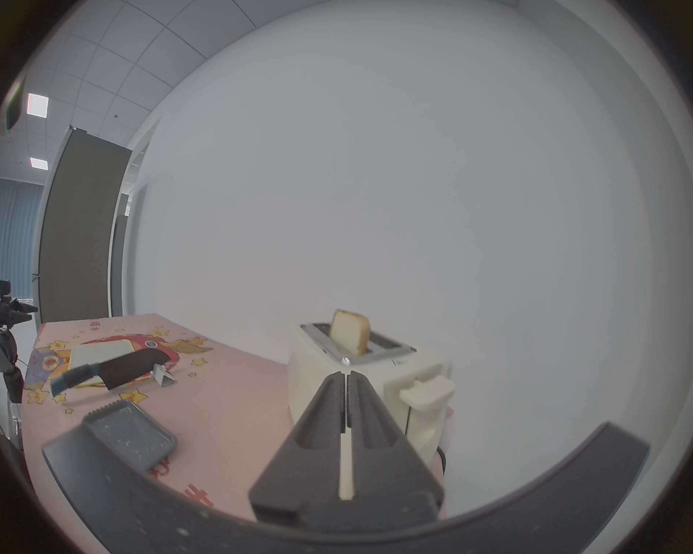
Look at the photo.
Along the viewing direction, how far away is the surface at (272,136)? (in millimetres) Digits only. 496
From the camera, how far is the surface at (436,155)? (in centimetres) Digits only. 36.3
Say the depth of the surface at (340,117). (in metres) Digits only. 0.427
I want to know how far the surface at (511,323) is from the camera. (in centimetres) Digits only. 30.1
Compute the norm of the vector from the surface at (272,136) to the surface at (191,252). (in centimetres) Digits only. 50.8
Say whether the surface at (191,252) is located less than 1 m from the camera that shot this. yep
